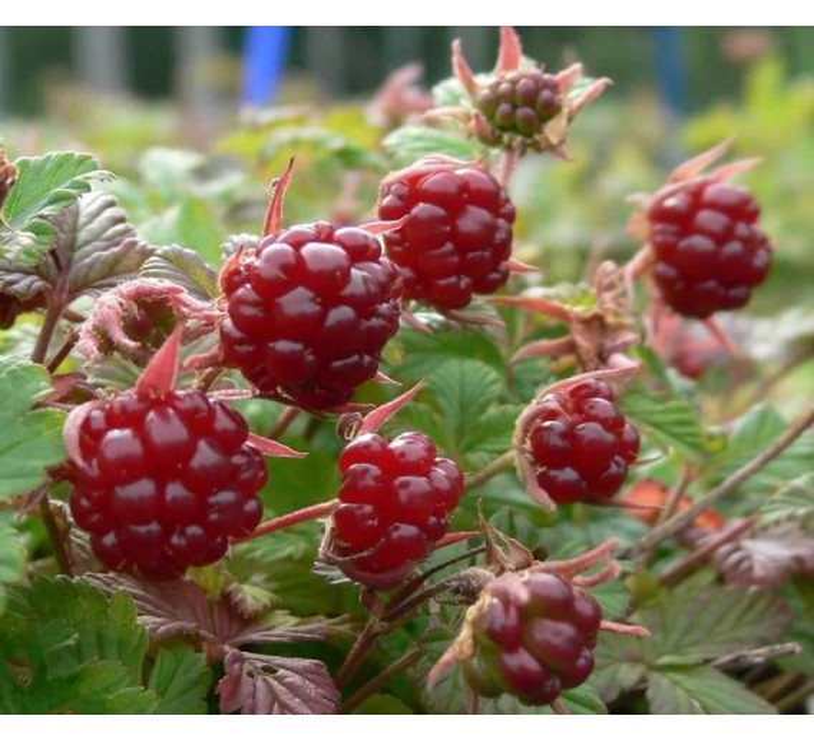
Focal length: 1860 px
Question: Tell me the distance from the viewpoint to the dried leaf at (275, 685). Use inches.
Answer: 6.3 inches or so.

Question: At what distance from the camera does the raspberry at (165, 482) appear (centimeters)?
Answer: 14.2 centimeters.

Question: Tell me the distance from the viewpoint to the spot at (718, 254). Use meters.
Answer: 0.204 meters, roughly.

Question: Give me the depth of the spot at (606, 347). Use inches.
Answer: Estimated at 7.3 inches.

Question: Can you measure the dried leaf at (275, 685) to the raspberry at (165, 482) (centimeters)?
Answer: Just about 2.6 centimeters.

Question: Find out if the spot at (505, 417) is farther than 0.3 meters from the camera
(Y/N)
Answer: N

